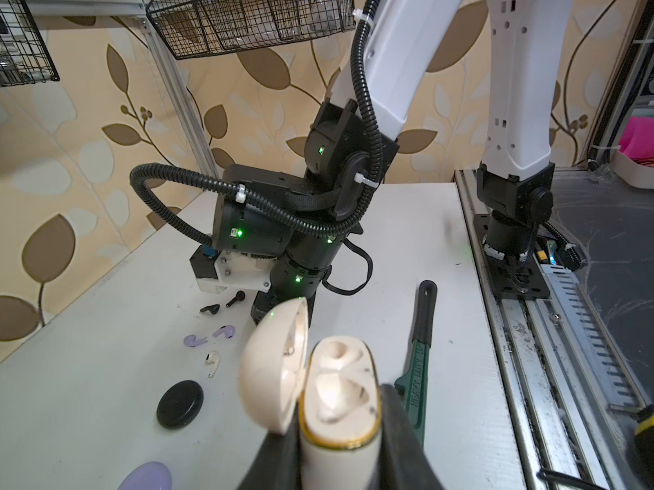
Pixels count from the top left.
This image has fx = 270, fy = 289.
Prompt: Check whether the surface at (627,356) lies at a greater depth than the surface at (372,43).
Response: Yes.

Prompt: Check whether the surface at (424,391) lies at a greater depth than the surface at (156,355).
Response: No.

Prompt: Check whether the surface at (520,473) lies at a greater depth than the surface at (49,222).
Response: No.

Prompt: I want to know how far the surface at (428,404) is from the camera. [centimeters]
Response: 28.9

